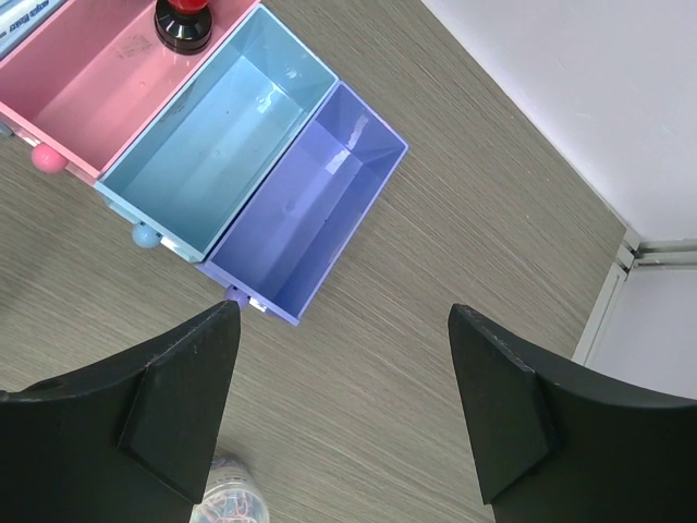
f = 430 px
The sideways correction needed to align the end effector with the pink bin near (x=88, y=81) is 7.4in to the left.
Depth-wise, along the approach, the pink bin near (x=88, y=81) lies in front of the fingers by 8.4in.
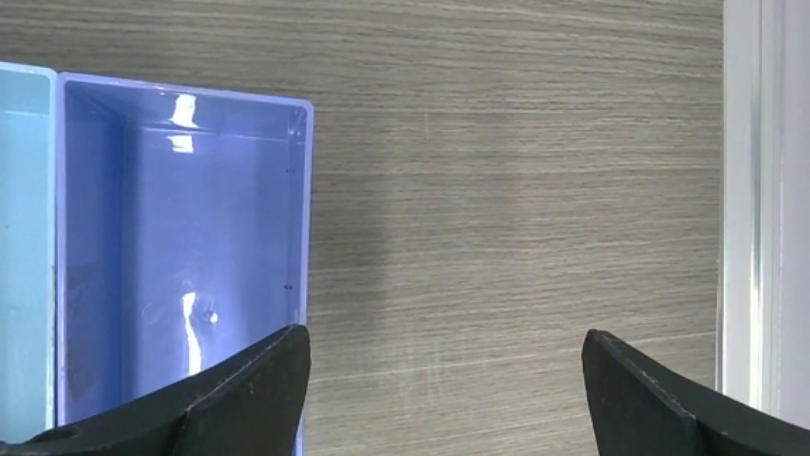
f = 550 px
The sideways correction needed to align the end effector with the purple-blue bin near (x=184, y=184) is 4.5in to the left.
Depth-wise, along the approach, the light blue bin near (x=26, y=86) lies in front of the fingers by 3.1in.
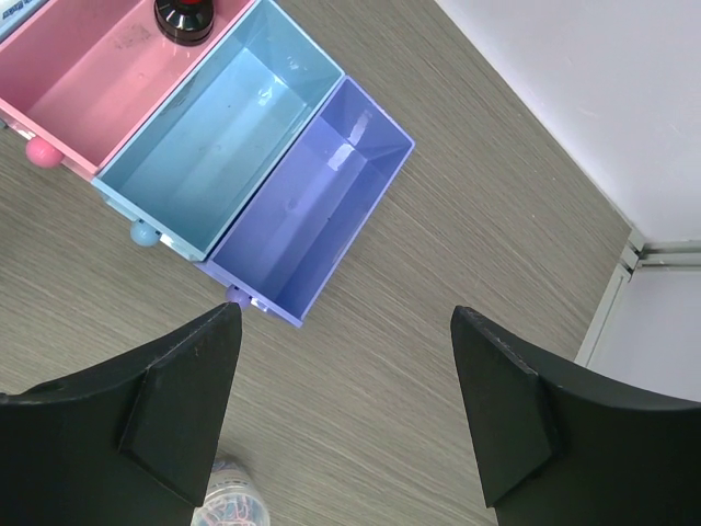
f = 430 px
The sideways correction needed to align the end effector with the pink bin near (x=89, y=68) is 7.2in to the left.
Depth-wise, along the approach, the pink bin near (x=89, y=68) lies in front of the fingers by 8.3in.
